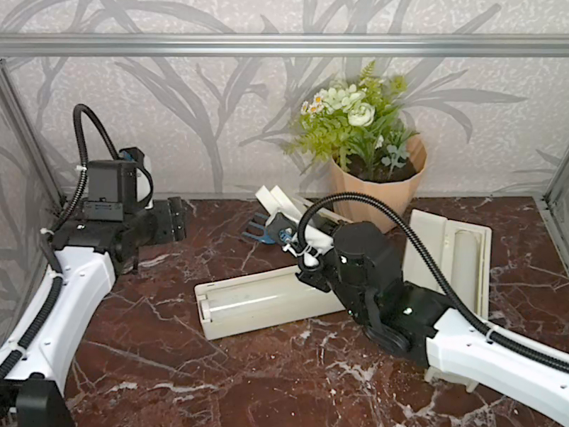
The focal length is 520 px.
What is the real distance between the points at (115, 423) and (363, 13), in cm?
84.0
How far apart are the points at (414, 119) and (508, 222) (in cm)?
32.5
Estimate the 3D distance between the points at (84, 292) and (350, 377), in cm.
55.2
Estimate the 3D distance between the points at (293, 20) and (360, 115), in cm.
21.2
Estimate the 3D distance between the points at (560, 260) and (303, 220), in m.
0.760
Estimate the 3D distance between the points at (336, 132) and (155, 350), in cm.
52.5
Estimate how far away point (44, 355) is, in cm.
47.8
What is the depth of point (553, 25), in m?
0.958
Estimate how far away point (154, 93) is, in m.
1.061
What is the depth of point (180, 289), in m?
1.072
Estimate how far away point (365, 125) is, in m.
0.931
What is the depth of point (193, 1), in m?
0.919
